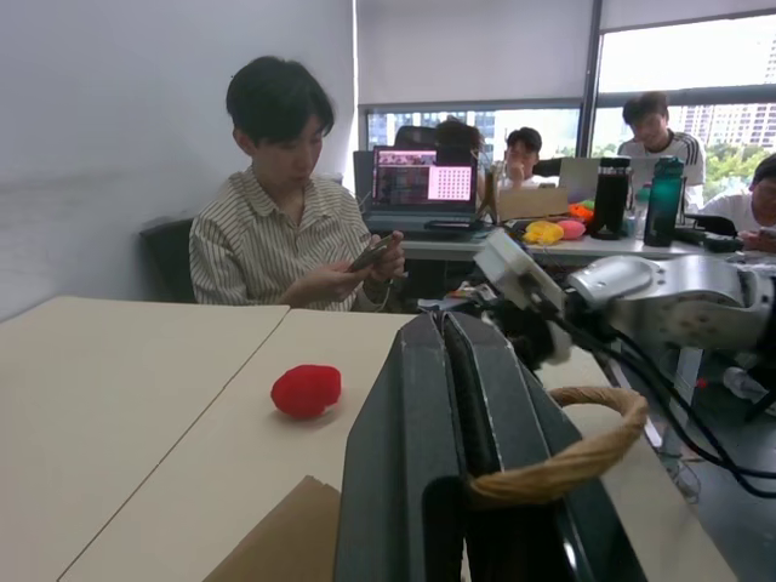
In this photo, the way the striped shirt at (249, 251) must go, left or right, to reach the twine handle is right.
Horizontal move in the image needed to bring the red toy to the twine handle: right.
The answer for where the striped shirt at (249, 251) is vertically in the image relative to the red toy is up.
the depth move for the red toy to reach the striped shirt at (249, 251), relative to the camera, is farther
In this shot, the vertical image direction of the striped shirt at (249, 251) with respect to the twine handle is up.
